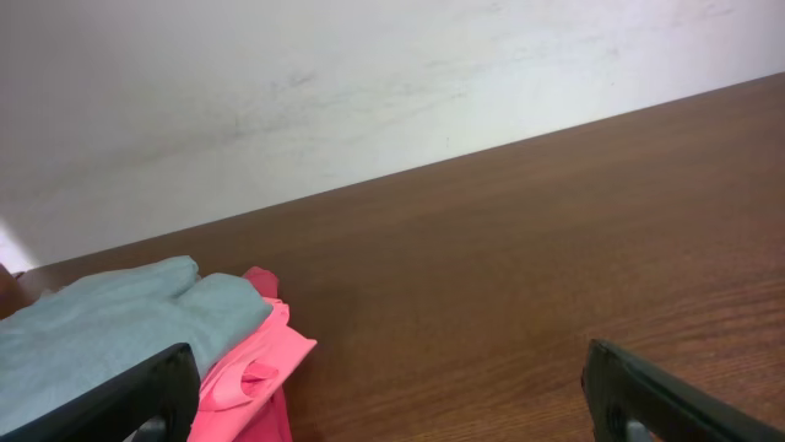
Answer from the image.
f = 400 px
<question>With 6 cm more along my pointing direction, would I still be short of the grey garment at <96, 327>?
[a] Yes
[b] No</question>
<answer>a</answer>
<question>Can you see if the grey garment at <96, 327> is left of the fingertips?
[a] No
[b] Yes</question>
<answer>b</answer>
